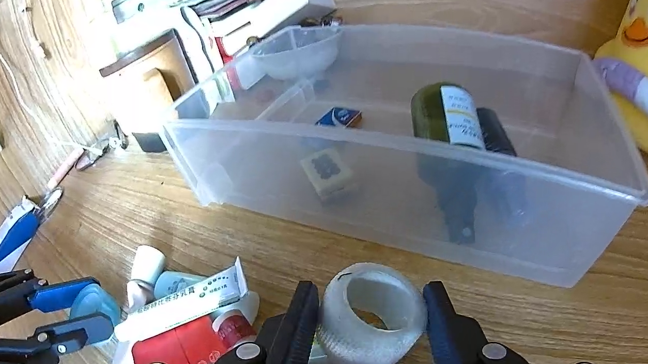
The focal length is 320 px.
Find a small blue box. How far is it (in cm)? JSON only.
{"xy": [340, 117], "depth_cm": 25.0}
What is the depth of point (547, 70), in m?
0.197
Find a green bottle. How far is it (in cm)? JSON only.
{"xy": [447, 117], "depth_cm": 16.6}
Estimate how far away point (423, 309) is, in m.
0.109
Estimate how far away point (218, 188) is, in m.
0.201
